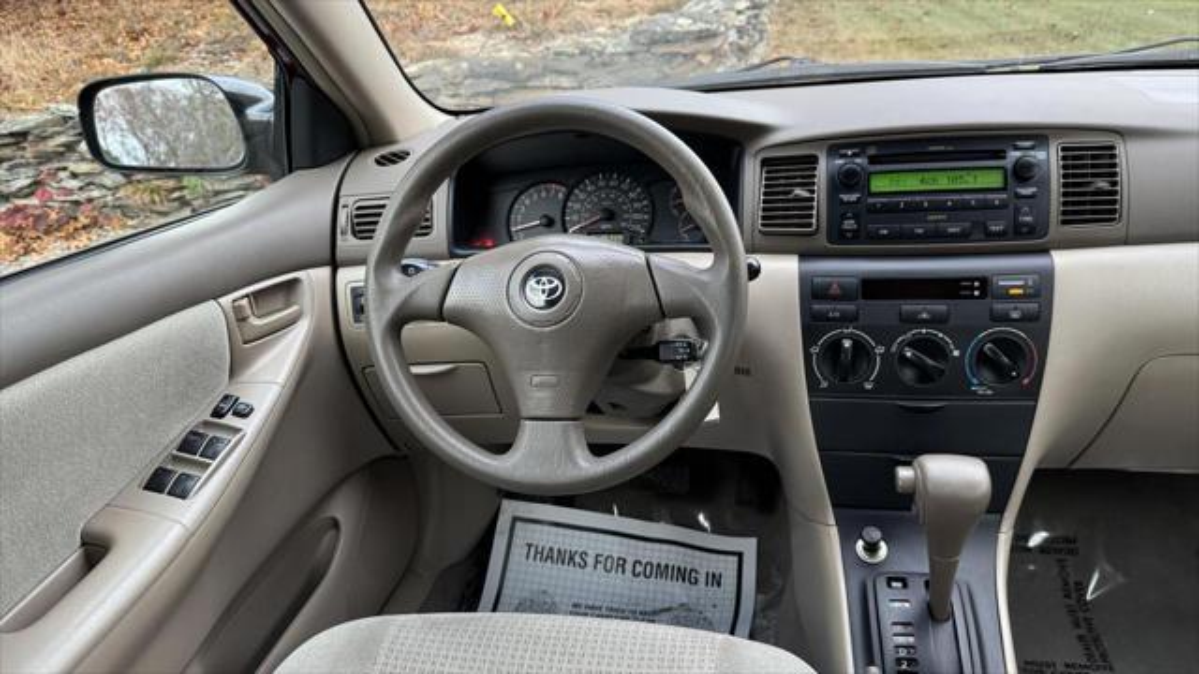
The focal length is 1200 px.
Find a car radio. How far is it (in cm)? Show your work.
Location: (939, 190)
Edge pixels: (828, 195), (1048, 186)
Apparent span = √((1048 − 828)² + (195 − 186)²) = 220 px
Actual span ≈ 22.0 cm
Distance = focal length × actual span / apparent span = 1200 × 22.0 / 220 = 120.0 cm
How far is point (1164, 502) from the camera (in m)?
1.55
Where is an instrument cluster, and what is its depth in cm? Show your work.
Location: (576, 199)
Edge pixels: (456, 199), (733, 199)
Apparent span = 733 − 456 = 277 px
Actual span ≈ 30.4 cm
Distance = focal length × actual span / apparent span = 1200 × 30.4 / 277 = 131.7 cm
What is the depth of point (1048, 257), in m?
1.21
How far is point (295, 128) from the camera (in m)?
1.36
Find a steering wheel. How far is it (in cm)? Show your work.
Location: (557, 307)
Edge pixels: (411, 431), (710, 173)
Apparent span = √((710 − 411)² + (431 − 173)²) = 395 px
Actual span ≈ 34.5 cm
Distance = focal length × actual span / apparent span = 1200 × 34.5 / 395 = 104.8 cm
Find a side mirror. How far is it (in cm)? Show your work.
Location: (173, 122)
Edge pixels: (79, 120), (268, 126)
Apparent span = √((268 − 79)² + (126 − 120)²) = 189 px
Actual span ≈ 20.3 cm
Distance = focal length × actual span / apparent span = 1200 × 20.3 / 189 = 128.9 cm
